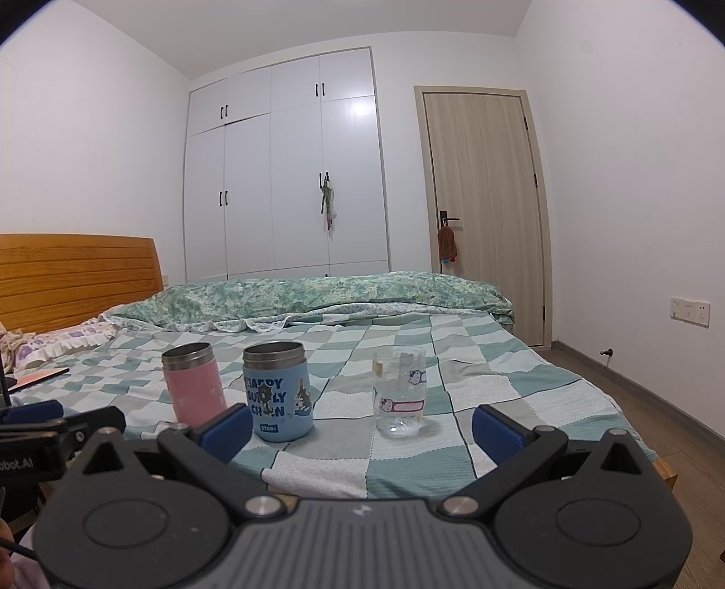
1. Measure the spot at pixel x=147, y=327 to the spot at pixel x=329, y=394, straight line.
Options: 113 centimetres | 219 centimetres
113 centimetres
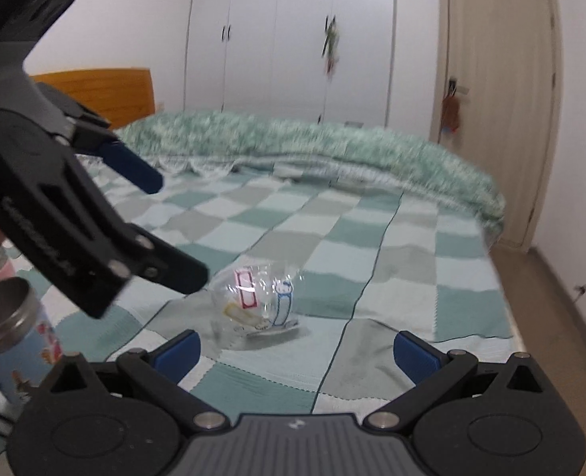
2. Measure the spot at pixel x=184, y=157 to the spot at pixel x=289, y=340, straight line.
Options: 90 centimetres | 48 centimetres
90 centimetres
